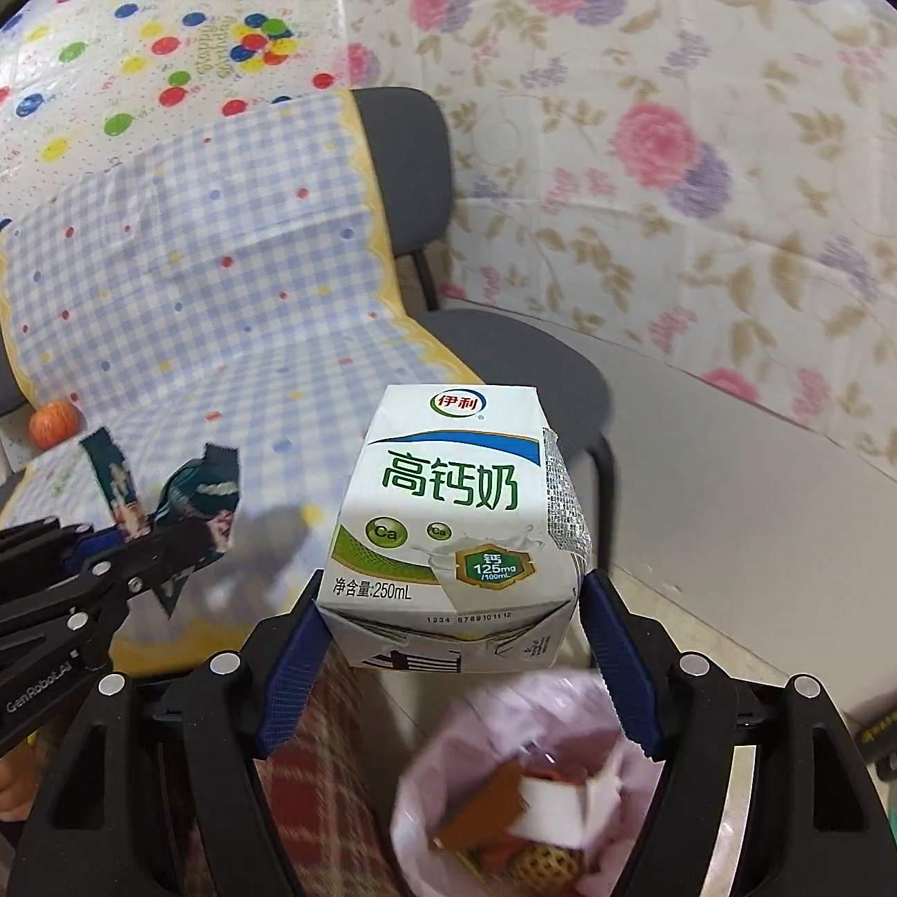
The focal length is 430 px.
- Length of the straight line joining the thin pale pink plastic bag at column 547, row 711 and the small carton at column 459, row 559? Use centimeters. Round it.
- approx. 30 cm
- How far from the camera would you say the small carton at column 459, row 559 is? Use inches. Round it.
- approx. 4 in
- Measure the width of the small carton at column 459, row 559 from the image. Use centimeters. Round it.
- approx. 7 cm
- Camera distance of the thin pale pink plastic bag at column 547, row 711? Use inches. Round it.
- approx. 13 in
